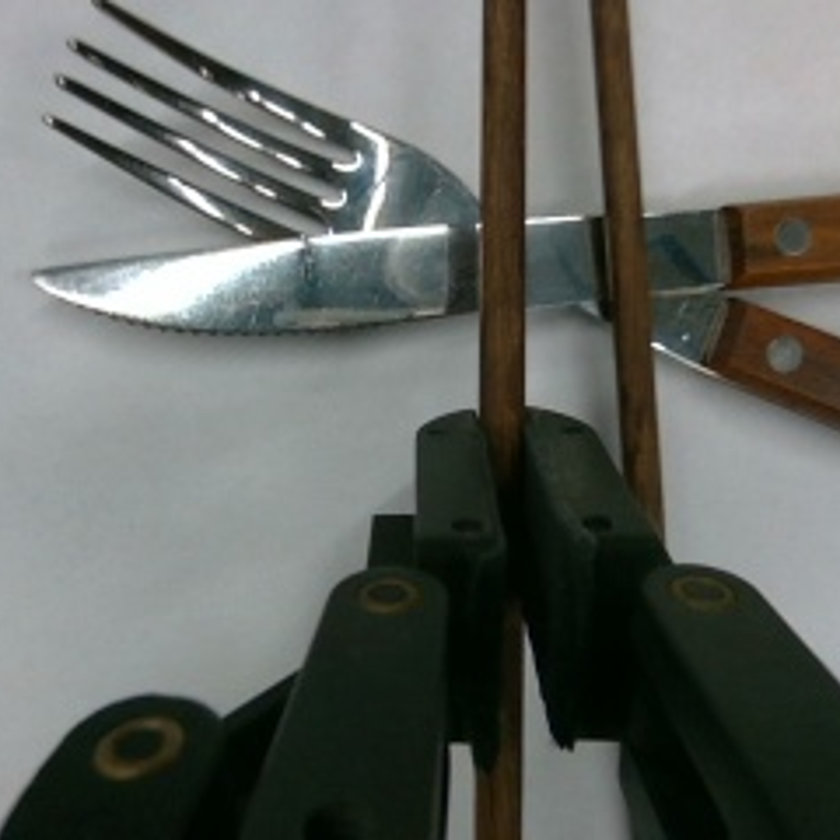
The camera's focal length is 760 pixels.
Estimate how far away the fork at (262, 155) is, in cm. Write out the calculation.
Real size ~ 2.3 cm
Opposite edges: (230, 224), (292, 94)
Size in pixels = sqrt((292 - 230)**2 + (224 - 94)**2) = 144 px
Depth = focal length * real size / size in pixels = 760 * 2.3 / 144 = 12.1 cm
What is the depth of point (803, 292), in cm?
13.4
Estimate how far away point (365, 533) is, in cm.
12.9
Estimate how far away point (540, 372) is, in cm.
13.0
